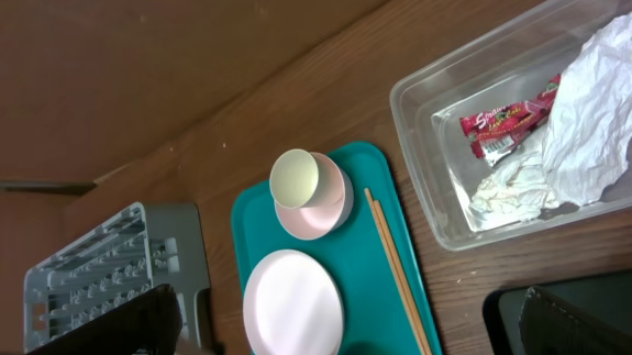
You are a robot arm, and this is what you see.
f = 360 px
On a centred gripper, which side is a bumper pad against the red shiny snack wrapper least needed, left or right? left
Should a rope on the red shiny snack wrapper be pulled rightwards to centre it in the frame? no
